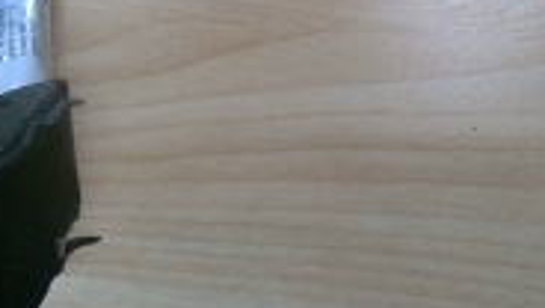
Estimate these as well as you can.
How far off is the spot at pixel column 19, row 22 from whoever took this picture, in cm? Estimated at 17.9 centimeters.
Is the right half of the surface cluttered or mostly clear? The right half of the surface is mostly clear, with only a few tiny dark specks.
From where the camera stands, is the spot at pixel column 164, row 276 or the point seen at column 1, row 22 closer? Should be the spot at pixel column 164, row 276.
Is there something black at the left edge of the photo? Yes, there is.
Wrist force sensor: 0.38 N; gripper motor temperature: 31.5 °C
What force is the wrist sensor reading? 0.38 N
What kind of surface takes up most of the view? Light wood-grain surface
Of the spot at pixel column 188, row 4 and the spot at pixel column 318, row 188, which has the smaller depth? The spot at pixel column 318, row 188 is nearer.
